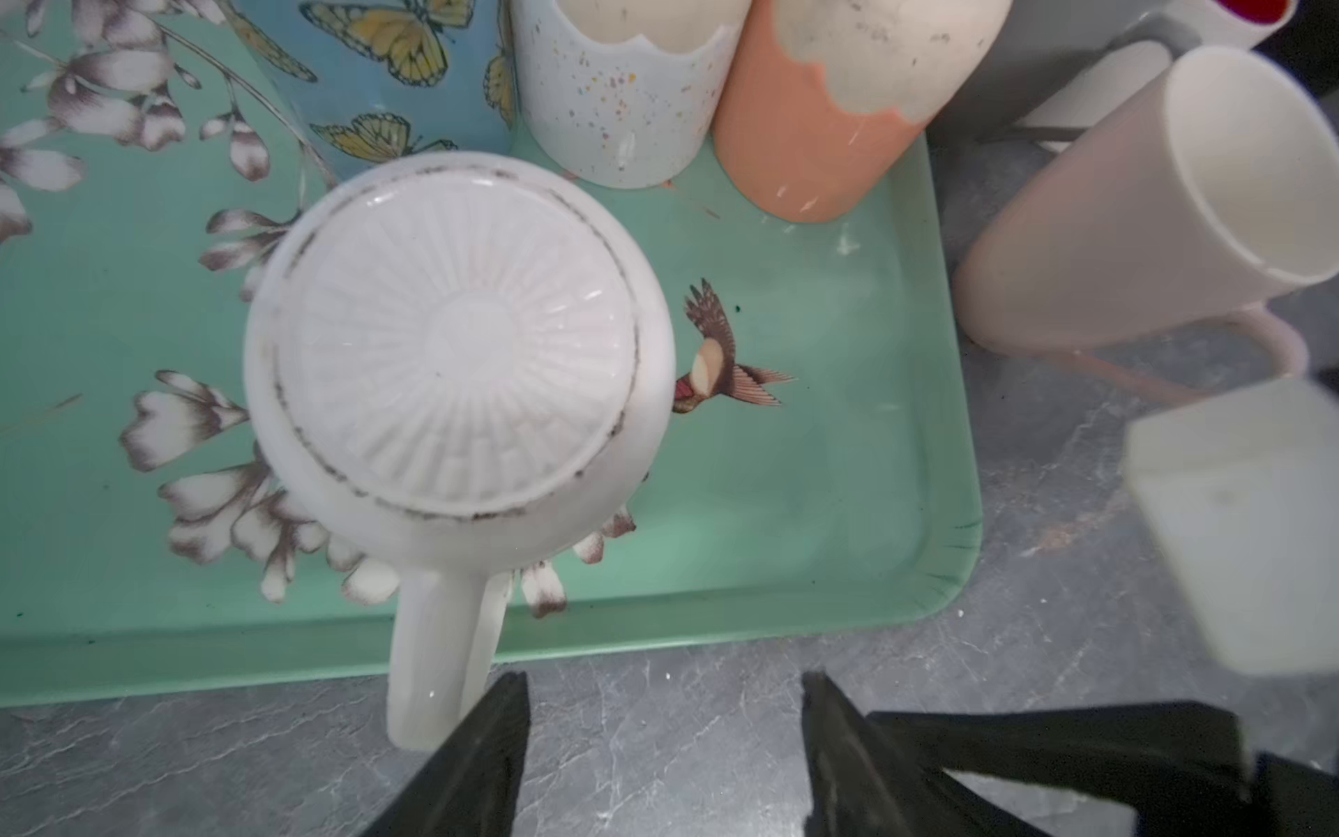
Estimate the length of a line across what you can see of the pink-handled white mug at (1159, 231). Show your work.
True size ≈ 15.5 cm
Edges: (1114, 380), (1215, 47)
Size in pixels = sqrt((1215 - 1114)^2 + (380 - 47)^2) = 348 px
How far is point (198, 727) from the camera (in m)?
0.15
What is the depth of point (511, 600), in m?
0.17
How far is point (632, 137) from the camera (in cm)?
18.5
